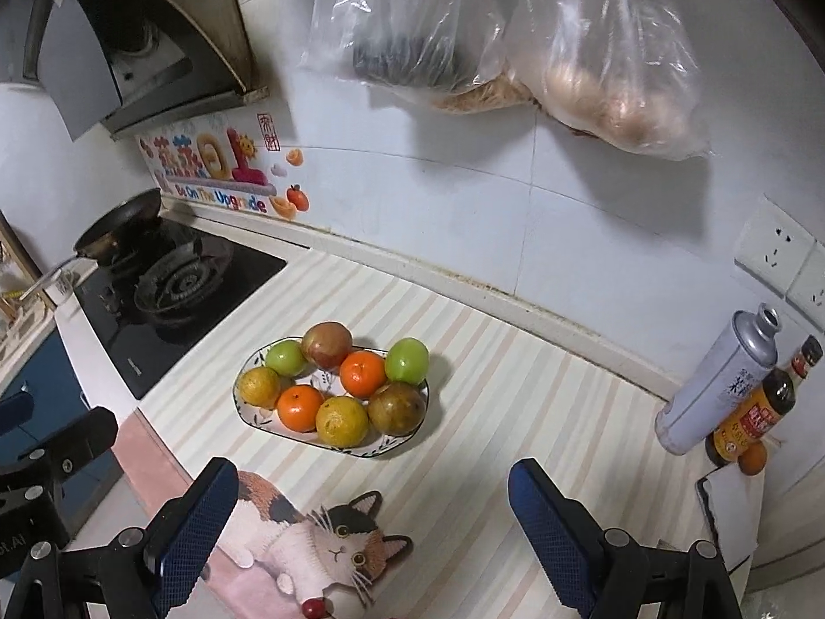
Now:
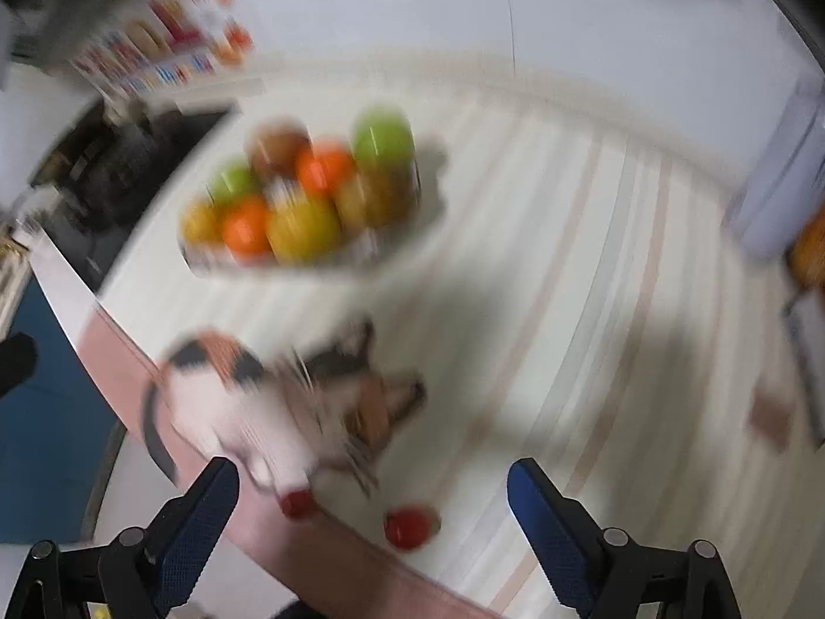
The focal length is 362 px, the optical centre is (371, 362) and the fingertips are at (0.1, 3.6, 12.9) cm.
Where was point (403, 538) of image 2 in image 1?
out of view
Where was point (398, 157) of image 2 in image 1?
[417, 377]
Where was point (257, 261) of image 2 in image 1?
[301, 433]
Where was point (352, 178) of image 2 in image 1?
[383, 391]
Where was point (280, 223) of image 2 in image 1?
[328, 416]
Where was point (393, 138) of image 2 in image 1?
[416, 362]
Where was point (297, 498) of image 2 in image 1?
[313, 605]
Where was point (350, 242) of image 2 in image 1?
[374, 434]
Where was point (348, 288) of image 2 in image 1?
[366, 462]
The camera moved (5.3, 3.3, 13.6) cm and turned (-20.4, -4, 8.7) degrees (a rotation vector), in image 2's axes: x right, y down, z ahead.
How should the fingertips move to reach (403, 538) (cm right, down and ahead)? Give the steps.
In image 1: out of view, so can't triangulate
Depth by eye: about 22.5 cm
Right of the camera: about 2.2 cm
Down from the camera: about 11.9 cm
Offset = (right, down, depth) - fingertips = (2.2, 11.9, 22.5) - (0.1, 3.6, 12.9) = (2.1, 8.3, 9.6) cm
Between the fingers? no
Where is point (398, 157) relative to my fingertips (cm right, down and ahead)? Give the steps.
In image 1: (417, 377)
Lens distortion: too large to triangulate
Depth by eye: about 27.4 cm
Right of the camera: about 2.3 cm
Down from the camera: about -17.6 cm
Offset = (right, down, depth) - fingertips = (2.3, -17.6, 27.4) - (0.1, 3.6, 12.9) = (2.2, -21.2, 14.5) cm
Between the fingers? no
